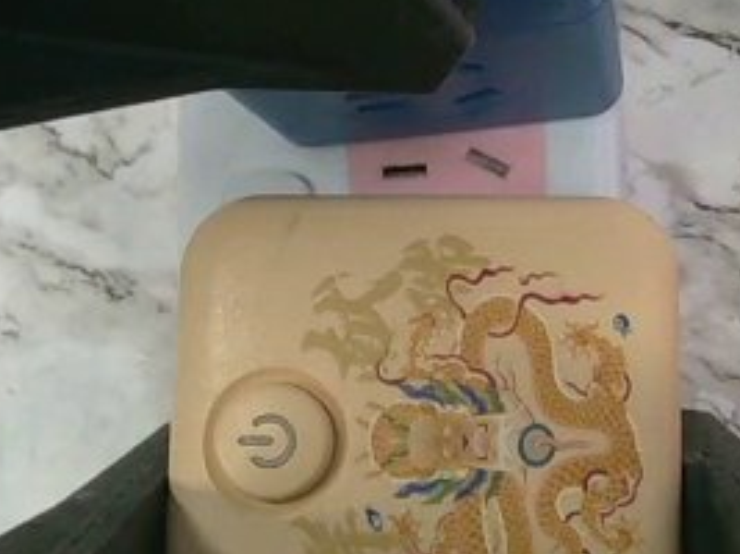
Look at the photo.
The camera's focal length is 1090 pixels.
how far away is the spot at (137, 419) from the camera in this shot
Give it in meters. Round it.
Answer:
Roughly 0.24 meters from the viewpoint.
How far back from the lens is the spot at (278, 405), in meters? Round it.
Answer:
I'd estimate 0.12 meters.
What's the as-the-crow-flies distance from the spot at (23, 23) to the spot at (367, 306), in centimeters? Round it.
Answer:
Around 4 centimeters.
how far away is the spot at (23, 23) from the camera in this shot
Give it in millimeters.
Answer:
I'd say 113 millimeters.
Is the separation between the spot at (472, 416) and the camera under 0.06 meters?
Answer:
No.
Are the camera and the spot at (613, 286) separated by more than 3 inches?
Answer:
Yes.
